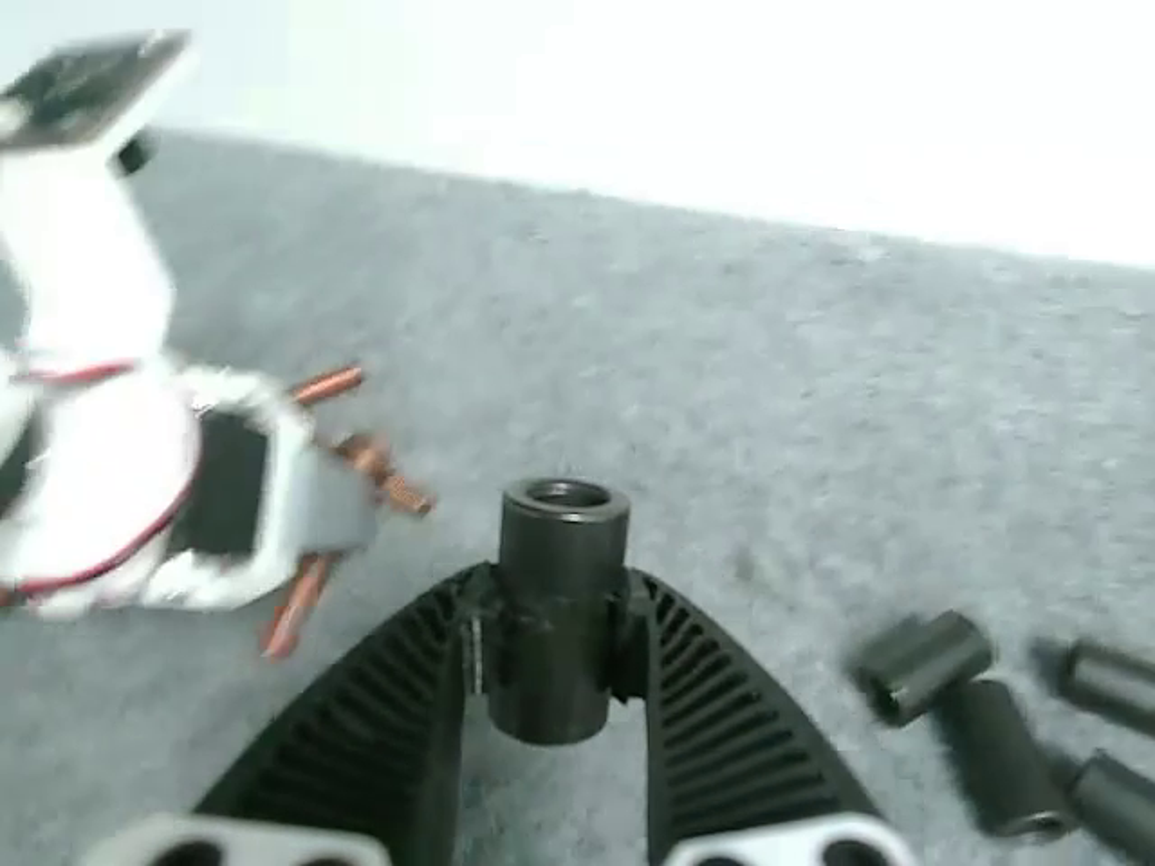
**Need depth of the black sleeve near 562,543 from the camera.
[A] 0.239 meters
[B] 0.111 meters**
B

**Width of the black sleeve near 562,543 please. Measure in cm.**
1.7 centimeters

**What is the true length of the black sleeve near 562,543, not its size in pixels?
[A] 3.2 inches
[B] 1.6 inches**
B

